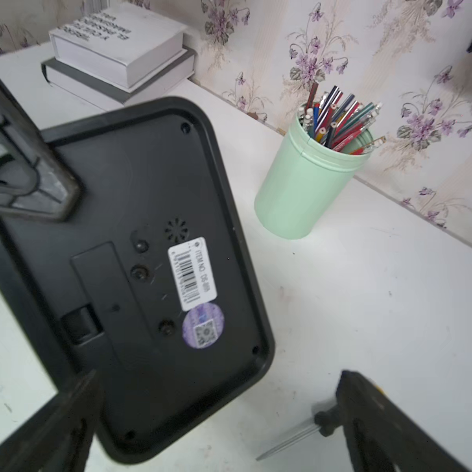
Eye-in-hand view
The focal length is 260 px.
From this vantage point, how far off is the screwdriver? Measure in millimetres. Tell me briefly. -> The camera is 278 millimeters from the screwdriver.
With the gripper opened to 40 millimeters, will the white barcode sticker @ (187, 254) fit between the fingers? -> Yep.
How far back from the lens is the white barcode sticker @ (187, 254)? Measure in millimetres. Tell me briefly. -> 126 millimeters.
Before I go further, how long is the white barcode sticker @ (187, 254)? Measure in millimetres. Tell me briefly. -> I make the white barcode sticker @ (187, 254) about 30 millimeters.
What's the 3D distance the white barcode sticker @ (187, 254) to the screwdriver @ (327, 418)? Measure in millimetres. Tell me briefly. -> About 264 millimeters apart.
